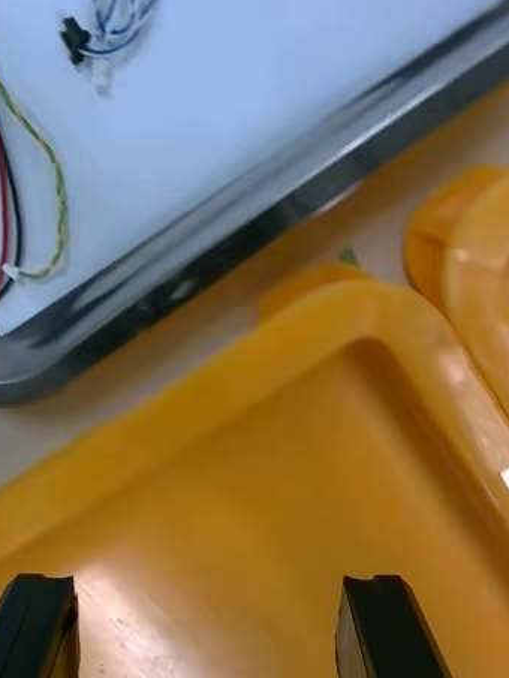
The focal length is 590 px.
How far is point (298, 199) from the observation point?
173mm

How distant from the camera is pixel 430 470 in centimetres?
23.6

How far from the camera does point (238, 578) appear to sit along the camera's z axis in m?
0.25

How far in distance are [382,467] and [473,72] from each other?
0.14 m

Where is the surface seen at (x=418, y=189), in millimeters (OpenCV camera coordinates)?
(56, -51, 203)

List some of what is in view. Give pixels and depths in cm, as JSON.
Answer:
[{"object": "metal tray", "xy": [313, 196], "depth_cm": 17.3}]

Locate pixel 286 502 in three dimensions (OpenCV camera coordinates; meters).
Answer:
(0.012, 0.064, 0.239)

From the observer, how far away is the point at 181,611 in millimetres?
254

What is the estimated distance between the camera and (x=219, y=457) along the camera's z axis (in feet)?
0.76

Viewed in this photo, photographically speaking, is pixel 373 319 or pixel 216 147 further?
pixel 216 147

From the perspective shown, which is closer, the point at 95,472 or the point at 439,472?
the point at 95,472

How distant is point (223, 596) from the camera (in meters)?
0.25

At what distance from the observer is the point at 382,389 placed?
0.23 meters

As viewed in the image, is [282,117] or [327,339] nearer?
[327,339]

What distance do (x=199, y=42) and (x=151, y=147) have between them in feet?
0.12

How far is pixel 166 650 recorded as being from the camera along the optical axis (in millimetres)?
260

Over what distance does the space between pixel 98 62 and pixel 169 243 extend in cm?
6.4

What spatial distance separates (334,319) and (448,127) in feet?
0.30
